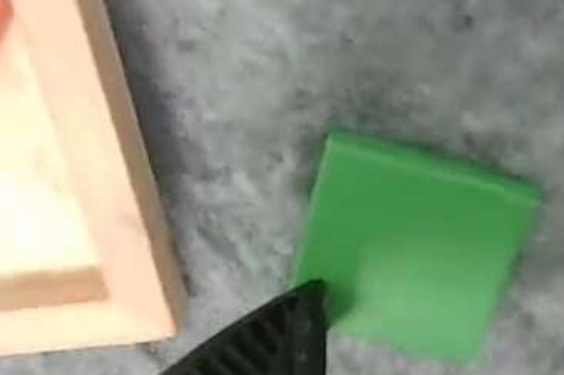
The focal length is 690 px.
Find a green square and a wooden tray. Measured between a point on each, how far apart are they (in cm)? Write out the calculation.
Green square: at (413, 238), depth: about 11.5 cm
Wooden tray: at (17, 242), depth: about 12.3 cm
Gap across the image: about 7.0 cm
Depth gap = 12.3 - 11.5 = 0.8 cm
Total distance = sqrt(gap across the image^2 + depth gap^2) = sqrt(7.0^2 + 0.8^2) = 7.0 cm
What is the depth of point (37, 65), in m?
0.102
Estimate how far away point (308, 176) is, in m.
0.118
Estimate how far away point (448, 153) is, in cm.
11.6
